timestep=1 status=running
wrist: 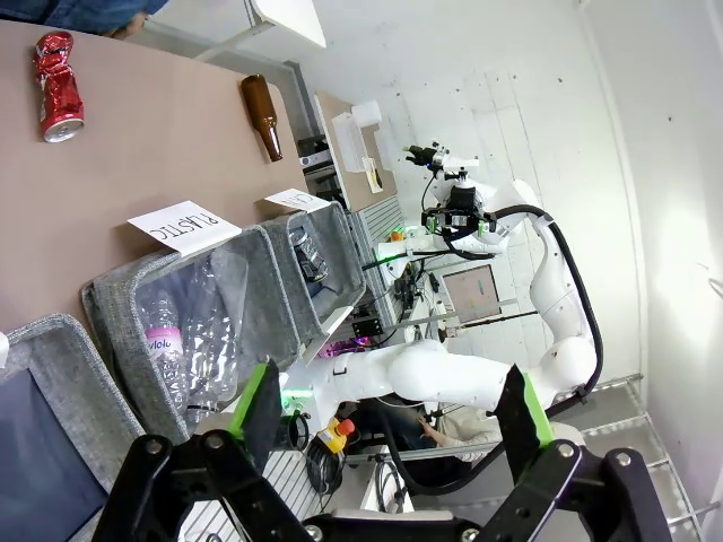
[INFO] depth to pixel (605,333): 3.41 meters
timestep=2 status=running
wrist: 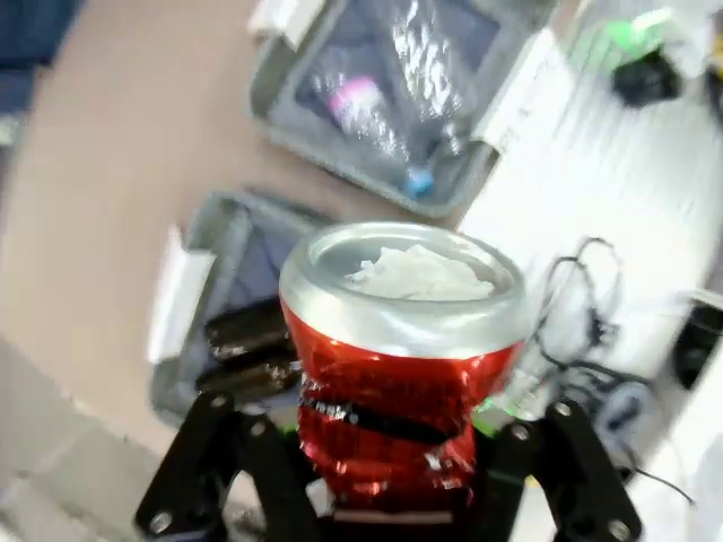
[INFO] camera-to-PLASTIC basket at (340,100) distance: 0.37 meters
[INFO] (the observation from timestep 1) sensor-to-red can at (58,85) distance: 0.33 meters
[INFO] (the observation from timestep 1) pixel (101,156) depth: 0.43 meters
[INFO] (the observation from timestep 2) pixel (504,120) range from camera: 0.34 meters
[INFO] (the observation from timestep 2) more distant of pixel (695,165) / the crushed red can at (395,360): pixel (695,165)
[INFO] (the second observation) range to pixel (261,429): 0.11 meters
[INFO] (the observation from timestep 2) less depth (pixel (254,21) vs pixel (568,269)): pixel (254,21)
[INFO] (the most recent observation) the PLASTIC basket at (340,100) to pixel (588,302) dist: 0.50 meters
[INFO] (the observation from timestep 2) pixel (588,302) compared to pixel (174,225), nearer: pixel (174,225)
